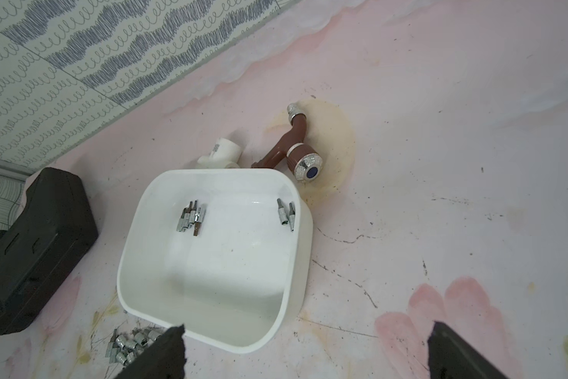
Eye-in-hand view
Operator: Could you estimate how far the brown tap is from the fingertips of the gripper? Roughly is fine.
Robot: Measured from the fingertips, the brown tap is 0.21 metres away.
